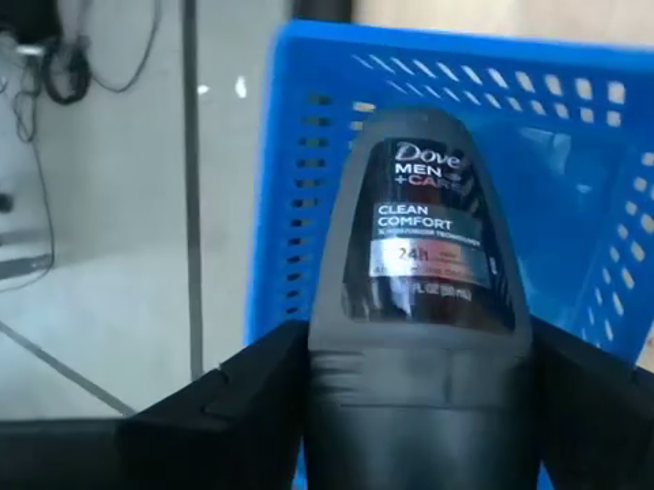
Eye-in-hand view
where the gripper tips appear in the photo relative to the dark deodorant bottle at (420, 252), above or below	below
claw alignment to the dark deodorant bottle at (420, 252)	right 0.1 cm; up 2.5 cm
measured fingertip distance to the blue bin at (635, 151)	8.0 cm
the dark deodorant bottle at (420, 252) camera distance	8.7 cm
